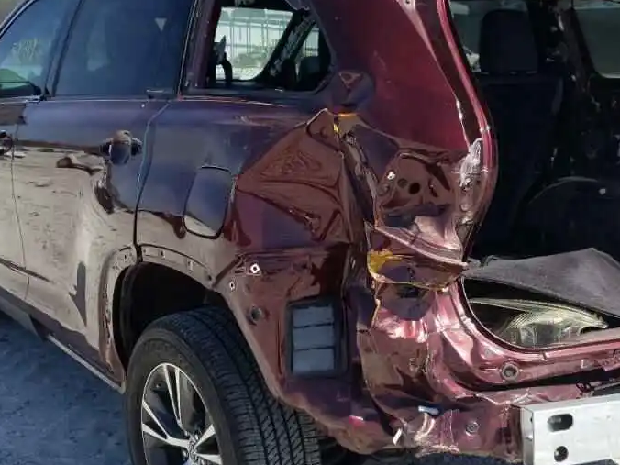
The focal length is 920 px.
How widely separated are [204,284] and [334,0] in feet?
2.84

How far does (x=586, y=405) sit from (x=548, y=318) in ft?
1.43

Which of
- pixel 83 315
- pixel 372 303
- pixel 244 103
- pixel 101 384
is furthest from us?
pixel 101 384

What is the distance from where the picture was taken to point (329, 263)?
2292 millimetres

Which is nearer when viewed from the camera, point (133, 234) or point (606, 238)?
point (133, 234)

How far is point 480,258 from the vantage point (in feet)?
12.1

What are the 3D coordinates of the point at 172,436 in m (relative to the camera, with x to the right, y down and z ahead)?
(-0.43, 0.64, 2.91)

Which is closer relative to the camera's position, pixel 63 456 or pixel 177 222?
pixel 177 222

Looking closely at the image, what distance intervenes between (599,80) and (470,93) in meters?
1.95

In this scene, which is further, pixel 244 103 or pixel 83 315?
pixel 83 315

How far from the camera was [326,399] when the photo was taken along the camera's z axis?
2.29 m

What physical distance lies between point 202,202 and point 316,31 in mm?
578

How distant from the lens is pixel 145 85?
3159 mm

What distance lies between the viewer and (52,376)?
462 centimetres

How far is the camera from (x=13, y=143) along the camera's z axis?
392cm

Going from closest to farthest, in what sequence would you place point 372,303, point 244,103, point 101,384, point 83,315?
point 372,303
point 244,103
point 83,315
point 101,384

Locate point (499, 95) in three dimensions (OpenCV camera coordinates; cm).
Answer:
(80, -58, 382)

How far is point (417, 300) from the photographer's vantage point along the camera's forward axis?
2206mm

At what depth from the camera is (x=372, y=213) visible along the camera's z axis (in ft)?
7.14

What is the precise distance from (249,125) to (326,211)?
1.30 feet

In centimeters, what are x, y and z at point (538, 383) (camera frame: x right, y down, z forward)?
(60, 40, 236)

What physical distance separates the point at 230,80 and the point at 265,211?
2.22ft

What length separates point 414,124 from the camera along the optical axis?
7.06 feet
